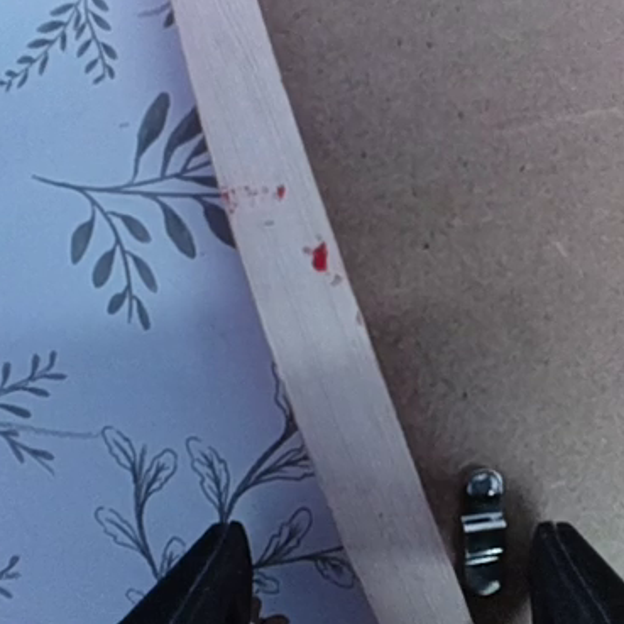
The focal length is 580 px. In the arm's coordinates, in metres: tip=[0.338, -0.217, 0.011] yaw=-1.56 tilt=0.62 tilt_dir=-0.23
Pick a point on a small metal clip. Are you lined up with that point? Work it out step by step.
Small metal clip: pixel (479, 528)
Going straight down, the gripper lands at: (391, 552)
Gap right in the image: about 0.017 m
Gap up in the image: about 0.004 m
Image right, in the arm's axes = (cos(yaw), sin(yaw)) = (cos(-1.56), sin(-1.56)) = (0.011, -1.000)
Image up, in the arm's axes = (-sin(yaw), cos(yaw)) = (1.000, 0.011)
Move = gap right * image right + gap up * image up = 0.017 * (0.011, -1.000) + 0.004 * (1.000, 0.011) = (0.004, -0.017) m
New position = tip + move = (0.338, -0.217) + (0.004, -0.017) = (0.342, -0.234) m
Length of the move = sqrt(0.004^2 + (-0.017)^2) = 0.017 m
Lined up (within 0.02 m)? 0.017 < 0.02, so yes
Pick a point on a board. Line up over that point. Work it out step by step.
Board: pixel (614, 202)
Going straight down, the gripper lands at: (391, 552)
Gap right in the image: about 0.048 m
Gap up in the image: about 0.066 m
Image right, in the arm's axes = (cos(yaw), sin(yaw)) = (cos(-1.56), sin(-1.56)) = (0.011, -1.000)
Image up, in the arm's axes = (-sin(yaw), cos(yaw)) = (1.000, 0.011)
Move = gap right * image right + gap up * image up = 0.048 * (0.011, -1.000) + 0.066 * (1.000, 0.011) = (0.067, -0.047) m
New position = tip + move = (0.338, -0.217) + (0.067, -0.047) = (0.405, -0.264) m
Length of the move = sqrt(0.067^2 + (-0.047)^2) = 0.082 m
Lined up already (within 0.02 m)? 0.082 >= 0.02, so no
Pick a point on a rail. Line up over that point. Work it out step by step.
Rail: pixel (284, 237)
Going straight down, the gripper lands at: (391, 552)
Gap right in the image: about -0.018 m
Gap up in the image: about 0.054 m
Image right, in the arm's axes = (cos(yaw), sin(yaw)) = (cos(-1.56), sin(-1.56)) = (0.011, -1.000)
Image up, in the arm's axes = (-sin(yaw), cos(yaw)) = (1.000, 0.011)
Move = gap right * image right + gap up * image up = -0.018 * (0.011, -1.000) + 0.054 * (1.000, 0.011) = (0.054, 0.019) m
New position = tip + move = (0.338, -0.217) + (0.054, 0.019) = (0.392, -0.198) m
Length of the move = sqrt(0.054^2 + 0.019^2) = 0.057 m
Lined up already (within 0.02 m)? 0.057 >= 0.02, so no
